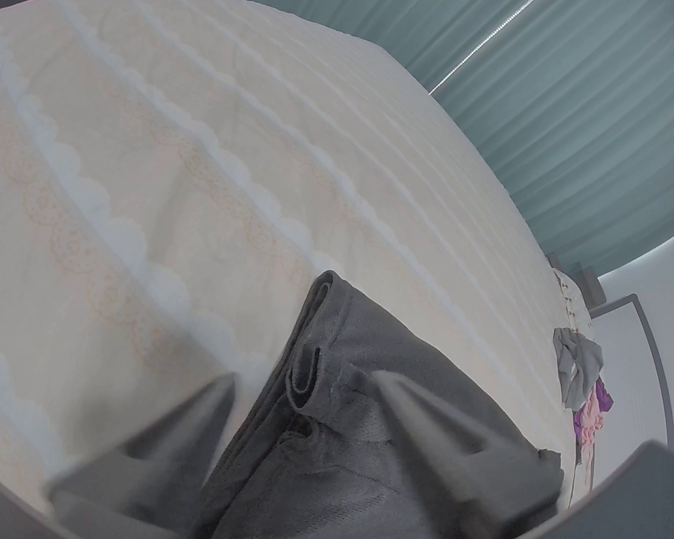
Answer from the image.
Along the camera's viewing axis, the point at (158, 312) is 0.087 metres out.
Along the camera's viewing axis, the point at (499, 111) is 1.125 metres out.
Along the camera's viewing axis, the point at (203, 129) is 0.132 metres out.
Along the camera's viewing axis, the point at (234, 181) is 0.133 metres out.
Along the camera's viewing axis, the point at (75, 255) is 0.069 metres out.
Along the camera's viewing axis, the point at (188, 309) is 0.095 metres out.
